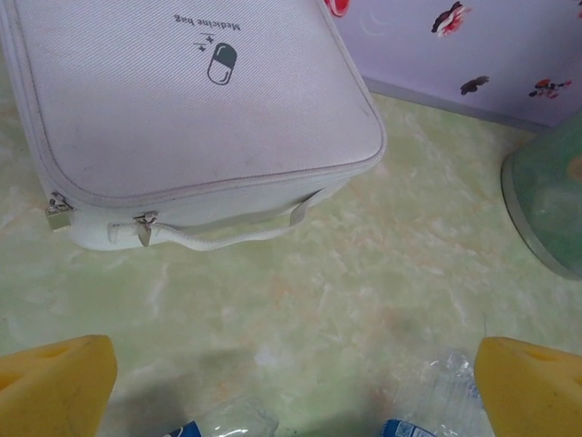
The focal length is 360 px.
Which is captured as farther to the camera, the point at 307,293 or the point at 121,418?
the point at 307,293

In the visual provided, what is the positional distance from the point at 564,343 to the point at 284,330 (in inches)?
14.93

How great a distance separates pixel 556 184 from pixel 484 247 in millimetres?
116

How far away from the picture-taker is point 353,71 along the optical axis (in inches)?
12.69

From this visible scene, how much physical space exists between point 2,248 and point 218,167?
160 mm

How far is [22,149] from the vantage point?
272 millimetres

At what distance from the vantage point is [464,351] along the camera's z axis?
37.7 centimetres

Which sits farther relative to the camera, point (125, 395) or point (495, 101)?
point (495, 101)

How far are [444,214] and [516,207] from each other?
128 millimetres

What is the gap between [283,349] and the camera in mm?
298

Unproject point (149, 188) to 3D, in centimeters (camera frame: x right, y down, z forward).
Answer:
(-8.0, -1.7, 20.4)

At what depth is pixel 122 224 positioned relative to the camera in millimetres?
219

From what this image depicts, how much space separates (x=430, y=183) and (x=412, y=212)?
0.200ft

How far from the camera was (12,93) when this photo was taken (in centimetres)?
28.4

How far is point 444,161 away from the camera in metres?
0.48

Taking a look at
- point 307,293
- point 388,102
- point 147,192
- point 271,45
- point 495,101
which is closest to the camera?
point 147,192

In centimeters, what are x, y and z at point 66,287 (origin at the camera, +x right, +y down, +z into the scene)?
(-15.6, 4.8, 25.1)

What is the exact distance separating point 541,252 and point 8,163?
592 millimetres

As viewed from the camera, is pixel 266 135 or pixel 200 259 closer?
pixel 266 135

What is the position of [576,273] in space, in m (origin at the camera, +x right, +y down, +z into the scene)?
(0.385, 0.073, 0.484)

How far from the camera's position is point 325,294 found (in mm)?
334

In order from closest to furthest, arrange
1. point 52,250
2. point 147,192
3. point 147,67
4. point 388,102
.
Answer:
point 147,192, point 147,67, point 52,250, point 388,102

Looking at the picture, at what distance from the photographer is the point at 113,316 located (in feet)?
0.84
